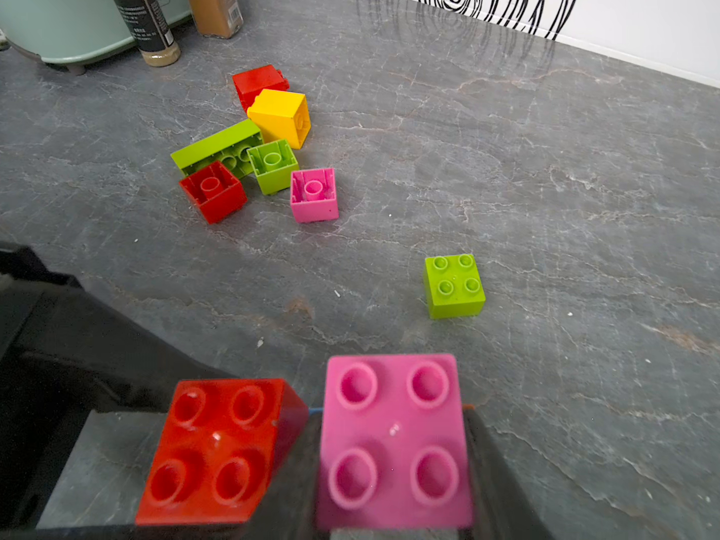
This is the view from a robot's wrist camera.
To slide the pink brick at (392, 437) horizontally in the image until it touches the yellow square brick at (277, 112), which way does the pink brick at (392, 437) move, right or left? Left
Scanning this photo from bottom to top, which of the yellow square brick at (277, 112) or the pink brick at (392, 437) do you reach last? The yellow square brick
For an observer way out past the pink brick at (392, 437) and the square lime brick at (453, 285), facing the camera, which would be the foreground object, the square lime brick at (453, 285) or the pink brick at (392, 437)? The square lime brick
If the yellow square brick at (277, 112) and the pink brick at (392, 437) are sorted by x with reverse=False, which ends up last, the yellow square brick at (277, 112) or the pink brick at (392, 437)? The pink brick
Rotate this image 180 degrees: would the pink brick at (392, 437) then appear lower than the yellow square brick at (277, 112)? No
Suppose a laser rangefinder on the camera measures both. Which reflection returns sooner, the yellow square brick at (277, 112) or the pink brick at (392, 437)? The pink brick
